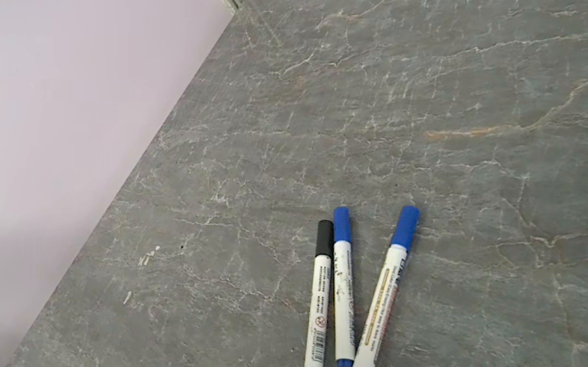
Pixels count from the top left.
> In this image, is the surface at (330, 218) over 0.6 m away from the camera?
No
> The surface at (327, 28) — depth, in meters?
Around 0.614 m
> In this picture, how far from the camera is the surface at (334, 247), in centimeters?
Around 42.5 cm
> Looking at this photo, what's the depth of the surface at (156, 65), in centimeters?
Around 71.8 cm
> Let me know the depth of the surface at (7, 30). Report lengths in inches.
Around 22.0 in
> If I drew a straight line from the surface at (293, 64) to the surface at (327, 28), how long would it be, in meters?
Around 0.054 m
